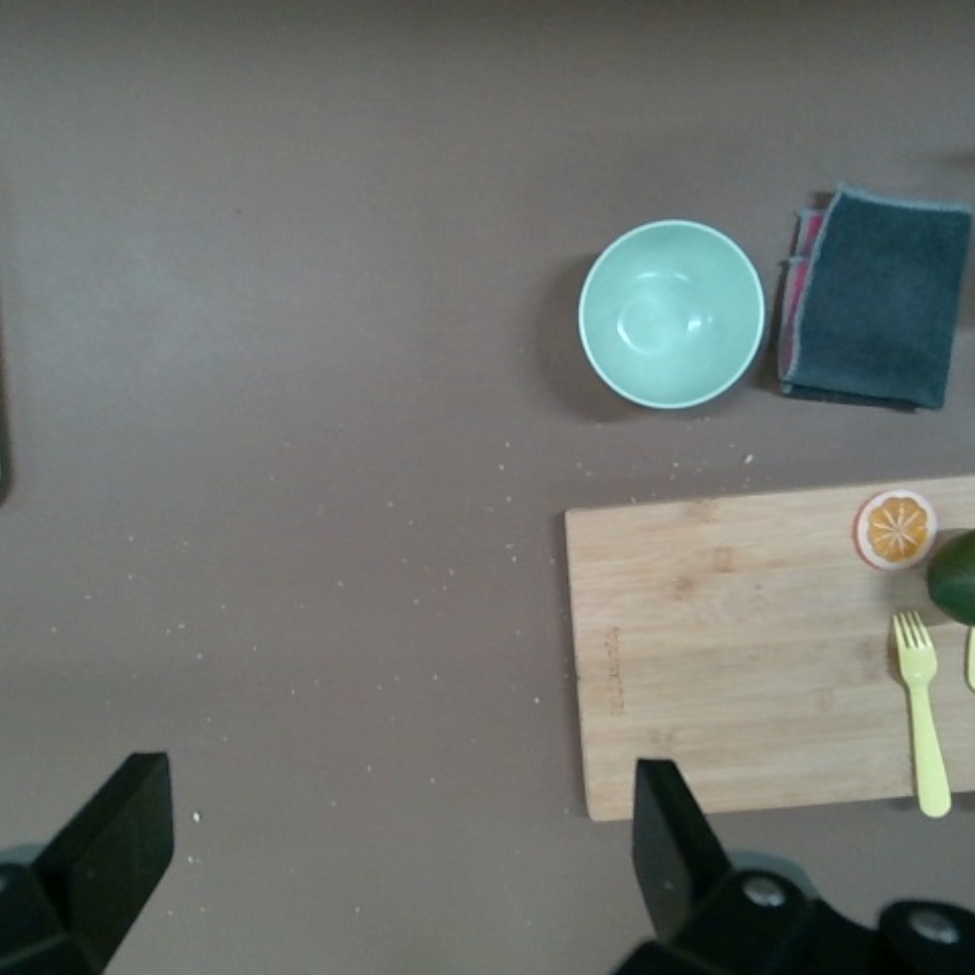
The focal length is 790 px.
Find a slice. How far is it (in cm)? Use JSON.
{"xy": [896, 523], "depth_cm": 55.6}
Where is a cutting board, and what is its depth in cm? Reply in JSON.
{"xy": [734, 651], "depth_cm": 57.4}
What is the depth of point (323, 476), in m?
0.583
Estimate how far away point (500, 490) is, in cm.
58.0
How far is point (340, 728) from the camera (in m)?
0.605
